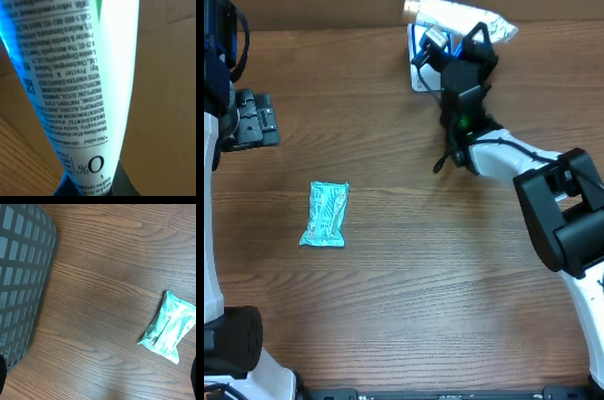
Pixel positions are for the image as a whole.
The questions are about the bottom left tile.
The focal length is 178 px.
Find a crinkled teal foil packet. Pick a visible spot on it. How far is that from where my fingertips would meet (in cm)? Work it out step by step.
Where the fingertips would meet: at (93, 365), depth ≈ 9.5 cm
Crinkled teal foil packet: at (172, 326), depth ≈ 34.4 cm
Forward = object depth − fingertip depth = 34.4 − 9.5 = 24.9 cm
Right of the fingertips ≈ 15.1 cm
Down from the fingertips ≈ 1.3 cm
Straight-line distance = √(forward² + right² + down²) = √(24.9² + 15.1² + 1.3²) = 29.1 cm
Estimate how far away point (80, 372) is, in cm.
41.9
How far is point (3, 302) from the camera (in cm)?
26.4
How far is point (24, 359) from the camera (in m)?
0.454
